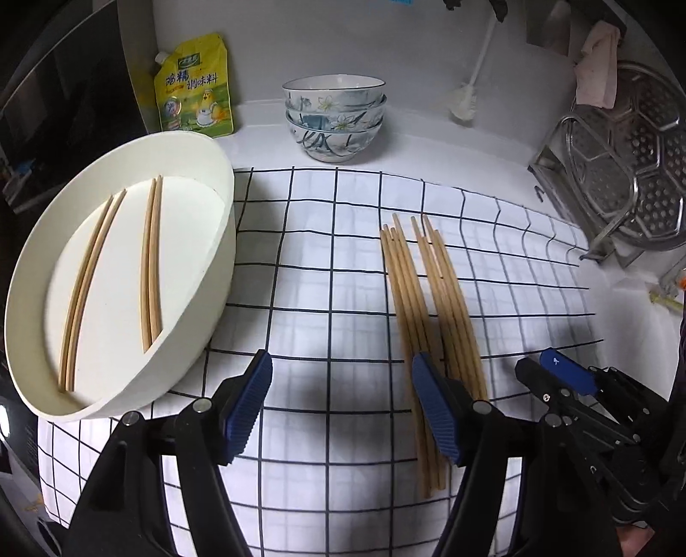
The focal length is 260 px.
Q1. Estimate how far the spot at pixel x=408, y=500 lies from the spot at pixel x=251, y=471 in the physical scene.
Options: 181 millimetres | 115 millimetres
A1. 115 millimetres

Q2. Estimate how far the spot at pixel x=357, y=108 lies from the spot at pixel x=345, y=513 in the physical scene.
Options: 350 millimetres | 558 millimetres | 220 millimetres | 890 millimetres
A2. 350 millimetres

Q3. Estimate how far the spot at pixel x=293, y=318 lies from the spot at pixel x=157, y=274 in the physical scene.
Options: 124 millimetres | 239 millimetres | 64 millimetres | 33 millimetres
A3. 124 millimetres

Q4. The spot at pixel x=157, y=274 or the spot at pixel x=251, y=471: which one is nearer the camera?
Options: the spot at pixel x=251, y=471 | the spot at pixel x=157, y=274
A4. the spot at pixel x=251, y=471

